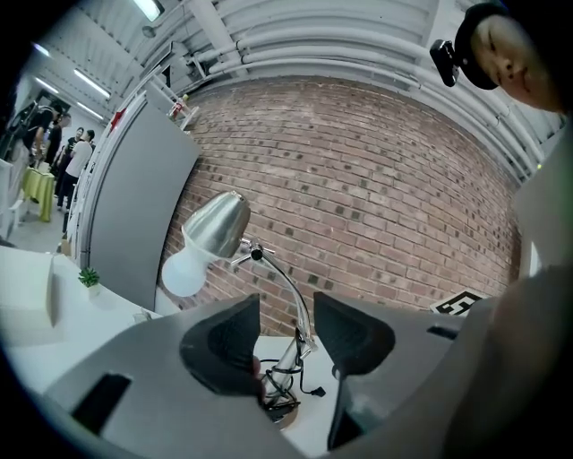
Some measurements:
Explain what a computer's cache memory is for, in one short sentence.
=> Cache memory keeps frequently used data close to the processor so that it can be reached quickly.
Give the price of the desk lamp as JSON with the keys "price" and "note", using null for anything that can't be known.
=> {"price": null, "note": "The photo doesn't show what the lamp cost."}
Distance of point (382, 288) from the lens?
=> Roughly 530 mm.
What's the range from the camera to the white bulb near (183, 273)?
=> Roughly 111 mm.
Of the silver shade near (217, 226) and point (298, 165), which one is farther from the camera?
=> Point (298, 165).
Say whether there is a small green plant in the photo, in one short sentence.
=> Yes, there is a small green plant on the left.
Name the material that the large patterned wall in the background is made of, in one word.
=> Brick
